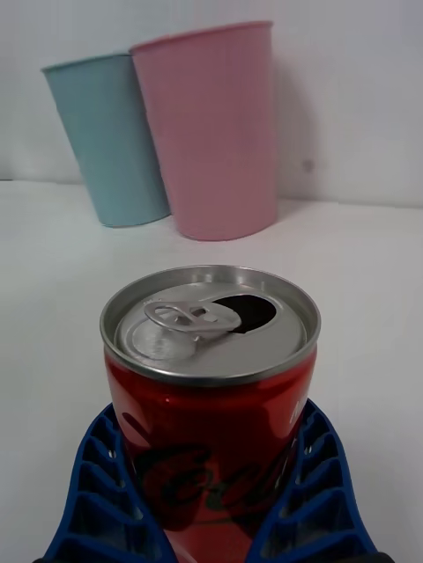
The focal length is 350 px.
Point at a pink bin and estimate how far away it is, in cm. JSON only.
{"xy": [216, 133], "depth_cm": 37.2}
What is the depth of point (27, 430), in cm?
23.7
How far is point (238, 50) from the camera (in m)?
0.333
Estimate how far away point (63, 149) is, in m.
0.781
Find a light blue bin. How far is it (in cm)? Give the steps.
Pixel: (110, 141)
Edge pixels: (85, 60), (130, 226)
Size in pixels = √((130 − 85)² + (226 − 60)²) = 172 px
Physical size ≈ 21.7 cm
Distance from the camera = focal length × physical size ÷ size in pixels = 350 × 21.7 ÷ 172 = 44.2 cm
